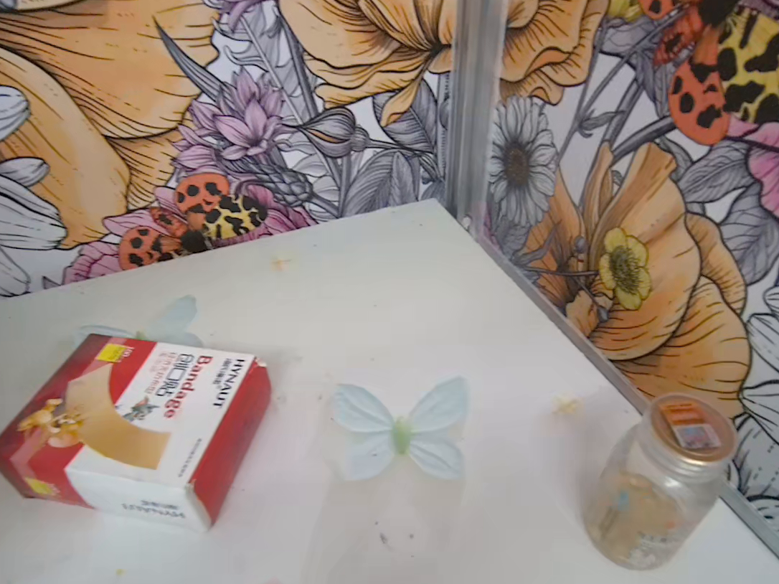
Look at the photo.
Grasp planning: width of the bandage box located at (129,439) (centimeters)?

Probably around 14.0cm.

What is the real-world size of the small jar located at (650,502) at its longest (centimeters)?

It's about 10.0cm long.

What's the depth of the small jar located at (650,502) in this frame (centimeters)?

Maybe 24.0cm.

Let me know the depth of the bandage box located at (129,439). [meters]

0.290m or so.

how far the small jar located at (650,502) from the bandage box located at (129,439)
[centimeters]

Just about 29.3cm.

